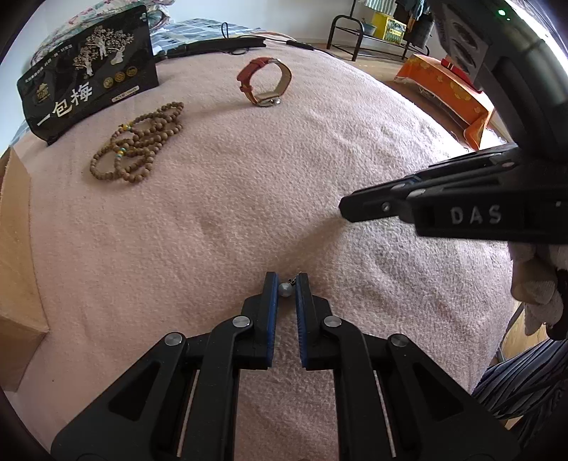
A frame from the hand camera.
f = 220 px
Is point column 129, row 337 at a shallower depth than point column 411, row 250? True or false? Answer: true
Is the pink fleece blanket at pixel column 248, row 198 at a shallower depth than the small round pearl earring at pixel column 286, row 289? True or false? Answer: false
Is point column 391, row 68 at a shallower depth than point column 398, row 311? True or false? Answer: false
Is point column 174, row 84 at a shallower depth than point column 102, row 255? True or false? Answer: false
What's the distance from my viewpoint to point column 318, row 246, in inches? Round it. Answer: 6 inches
